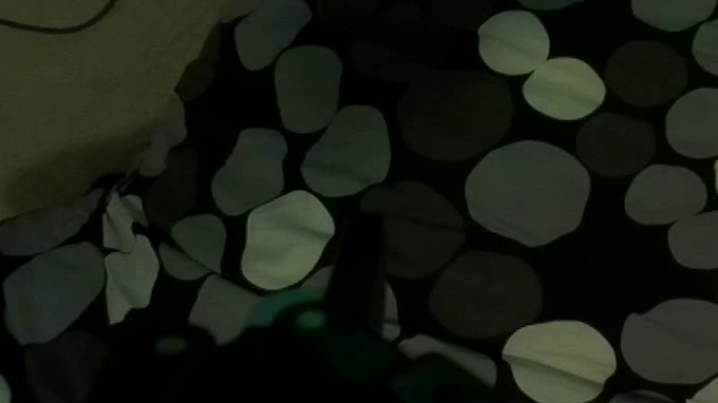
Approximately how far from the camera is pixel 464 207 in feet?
1.83

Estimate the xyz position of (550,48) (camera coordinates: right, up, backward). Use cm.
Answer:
(13.5, 10.8, -52.8)

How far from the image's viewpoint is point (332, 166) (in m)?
0.59

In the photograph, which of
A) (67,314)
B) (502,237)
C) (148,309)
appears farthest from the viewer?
(67,314)

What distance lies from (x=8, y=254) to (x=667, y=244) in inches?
25.61

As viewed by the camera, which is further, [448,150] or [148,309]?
[148,309]

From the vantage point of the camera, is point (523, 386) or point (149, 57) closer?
point (523, 386)

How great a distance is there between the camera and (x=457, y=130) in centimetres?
55.0

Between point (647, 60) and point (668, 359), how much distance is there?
0.754 feet

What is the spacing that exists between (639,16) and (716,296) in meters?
0.22

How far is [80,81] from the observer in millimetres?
1320

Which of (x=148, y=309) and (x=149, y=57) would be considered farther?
(x=149, y=57)

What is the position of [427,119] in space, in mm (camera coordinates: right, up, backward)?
(50, 60, -559)

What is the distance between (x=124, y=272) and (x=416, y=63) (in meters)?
0.34

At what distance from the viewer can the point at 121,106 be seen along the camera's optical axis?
1326mm

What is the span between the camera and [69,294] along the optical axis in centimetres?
76.9

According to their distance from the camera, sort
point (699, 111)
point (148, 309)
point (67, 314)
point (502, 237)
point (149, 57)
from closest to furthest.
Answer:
point (699, 111) → point (502, 237) → point (148, 309) → point (67, 314) → point (149, 57)

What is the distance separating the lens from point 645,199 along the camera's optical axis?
53.2 centimetres

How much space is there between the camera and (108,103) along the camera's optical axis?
132.7 centimetres

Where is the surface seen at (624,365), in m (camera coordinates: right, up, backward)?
(0.203, -0.126, -0.581)

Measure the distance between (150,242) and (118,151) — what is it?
0.71 meters

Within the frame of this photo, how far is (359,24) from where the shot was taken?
0.59 meters

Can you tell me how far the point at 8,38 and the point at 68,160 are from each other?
217 mm
